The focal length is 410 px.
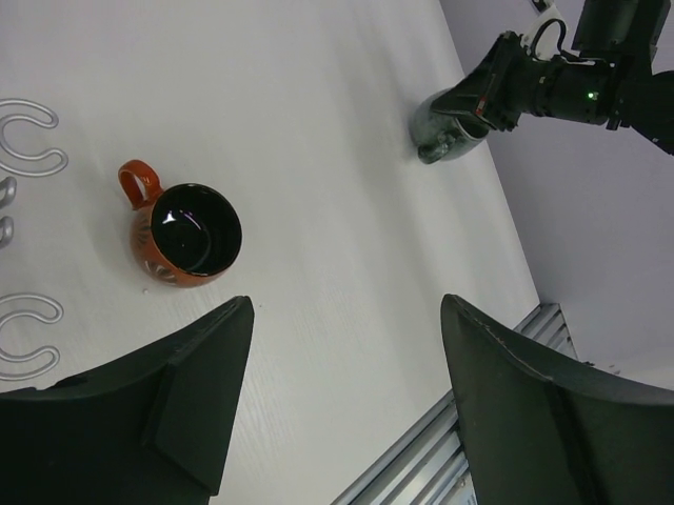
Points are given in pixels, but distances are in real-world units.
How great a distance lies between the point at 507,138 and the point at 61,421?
0.849 metres

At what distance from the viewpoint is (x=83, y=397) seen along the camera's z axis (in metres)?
0.058

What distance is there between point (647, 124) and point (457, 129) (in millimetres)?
222

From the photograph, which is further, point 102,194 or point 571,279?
point 571,279

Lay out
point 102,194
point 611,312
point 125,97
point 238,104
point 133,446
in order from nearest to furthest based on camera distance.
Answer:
1. point 133,446
2. point 102,194
3. point 125,97
4. point 238,104
5. point 611,312

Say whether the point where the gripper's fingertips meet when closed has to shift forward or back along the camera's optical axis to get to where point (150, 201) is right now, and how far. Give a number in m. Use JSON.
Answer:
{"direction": "forward", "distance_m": 0.154}

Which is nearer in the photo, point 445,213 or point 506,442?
point 506,442

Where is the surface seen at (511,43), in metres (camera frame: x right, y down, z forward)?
(0.189, -0.234, 0.455)

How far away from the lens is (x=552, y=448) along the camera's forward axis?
68 mm

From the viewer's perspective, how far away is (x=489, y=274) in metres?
0.675

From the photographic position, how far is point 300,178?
1.507ft

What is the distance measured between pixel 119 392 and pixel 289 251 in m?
0.367

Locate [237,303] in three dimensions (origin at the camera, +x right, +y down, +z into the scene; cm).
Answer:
(-3.4, 1.7, 13.5)

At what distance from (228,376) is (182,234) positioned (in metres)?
0.253

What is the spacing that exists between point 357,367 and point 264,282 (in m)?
0.147

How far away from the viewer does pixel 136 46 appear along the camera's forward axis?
14.44 inches

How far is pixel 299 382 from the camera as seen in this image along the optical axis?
41.0cm

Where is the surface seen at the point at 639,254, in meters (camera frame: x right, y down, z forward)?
(0.504, 0.001, 0.689)

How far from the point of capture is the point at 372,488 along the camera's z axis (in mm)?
443

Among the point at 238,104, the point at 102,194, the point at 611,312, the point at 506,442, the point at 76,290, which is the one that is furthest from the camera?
the point at 611,312

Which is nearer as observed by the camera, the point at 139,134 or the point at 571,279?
the point at 139,134

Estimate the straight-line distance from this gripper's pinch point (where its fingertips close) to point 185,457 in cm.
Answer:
7.4

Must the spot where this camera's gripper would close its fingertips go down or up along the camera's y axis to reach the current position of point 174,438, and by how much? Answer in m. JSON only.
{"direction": "down", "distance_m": 0.019}

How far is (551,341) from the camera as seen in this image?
0.767 m

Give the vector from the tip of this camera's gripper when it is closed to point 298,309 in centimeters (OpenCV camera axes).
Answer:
(-4.6, 3.9, 27.6)

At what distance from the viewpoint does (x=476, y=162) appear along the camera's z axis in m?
0.717

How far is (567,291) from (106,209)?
0.790 meters
